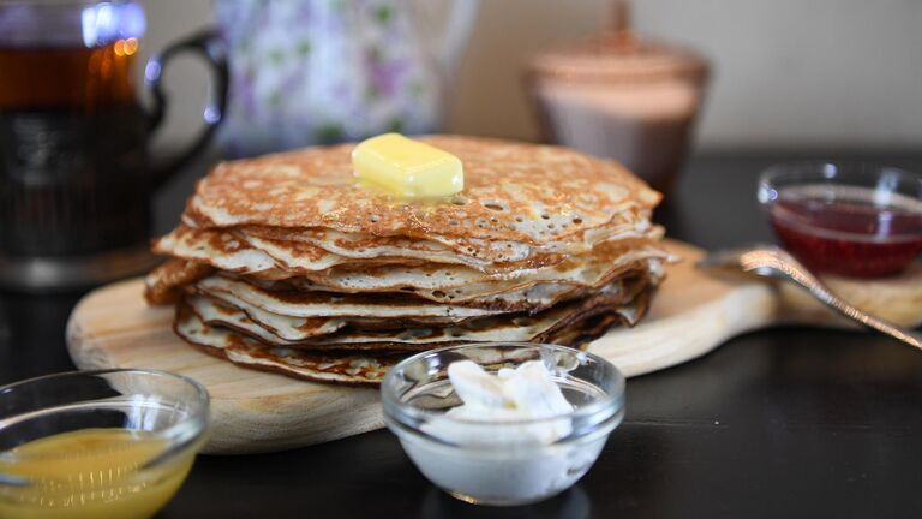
The glass bowl with cream located at (503,417) — how long is it? Reply in plain English.
=> I make the glass bowl with cream located at (503,417) about 7.7 cm.
Ranking the golden brown pancake located at (406,258) and the copper colored jar located at (622,100) by distance from the camera, which comes out farther? Reply in plain English.
=> The copper colored jar is further.
The yellow butter cube located at (407,167) — depth? Reply in plain English.
=> Roughly 65.6 cm.
how long the golden brown pancake located at (406,258) is? Reply in plain English.
=> Approximately 18.8 cm.
What length does the yellow butter cube located at (407,167) have? Reply in plain English.
=> That's around 4.3 cm.
